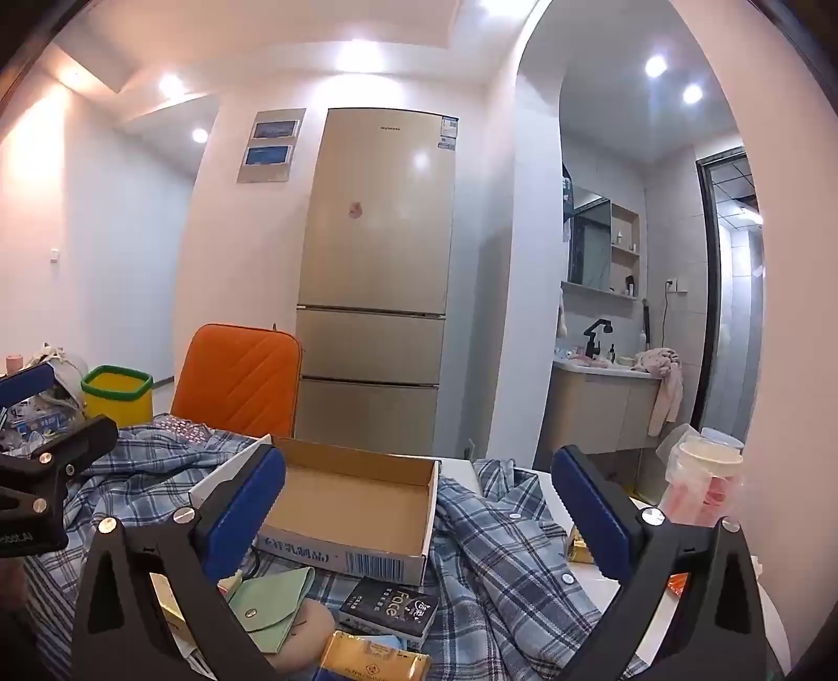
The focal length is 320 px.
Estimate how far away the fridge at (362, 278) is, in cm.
111.0
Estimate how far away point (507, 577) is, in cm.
20.8
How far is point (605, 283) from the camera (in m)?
1.664
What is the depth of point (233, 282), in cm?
147.6
